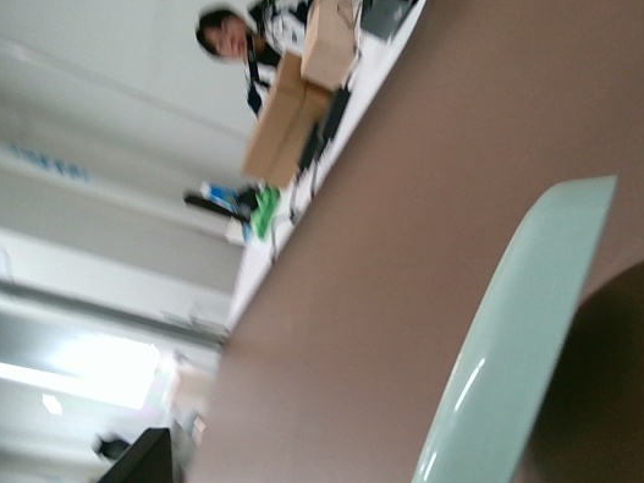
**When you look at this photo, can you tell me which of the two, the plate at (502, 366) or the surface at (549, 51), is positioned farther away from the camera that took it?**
The surface at (549, 51)

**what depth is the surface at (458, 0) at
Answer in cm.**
54.4 centimeters

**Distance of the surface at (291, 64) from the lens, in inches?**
44.7 inches

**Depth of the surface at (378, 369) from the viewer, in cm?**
43.9 centimeters

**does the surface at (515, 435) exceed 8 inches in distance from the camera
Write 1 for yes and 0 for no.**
0

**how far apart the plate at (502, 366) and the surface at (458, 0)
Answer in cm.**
53.3 centimeters

